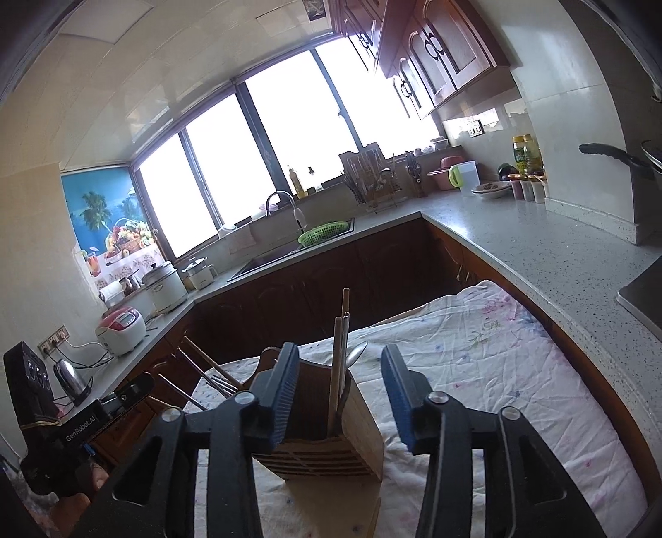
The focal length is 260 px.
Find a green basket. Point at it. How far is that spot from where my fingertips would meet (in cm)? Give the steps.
Where the fingertips would meet: pixel (338, 353), depth ~ 12.9 cm
Green basket: pixel (320, 234), depth ~ 139.7 cm
Ahead = object depth - fingertip depth = 139.7 - 12.9 = 126.8 cm
Right of the fingertips ~ -8.5 cm
Down from the fingertips ~ -30.7 cm
Total distance = sqrt(ahead**2 + right**2 + down**2) = sqrt(126.8**2 + (-8.5)**2 + (-30.7)**2) = 130.7 cm
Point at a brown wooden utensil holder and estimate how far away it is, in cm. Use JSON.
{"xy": [352, 452], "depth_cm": 19.3}
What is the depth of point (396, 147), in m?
1.740
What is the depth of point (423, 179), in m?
1.546
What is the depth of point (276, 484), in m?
0.254
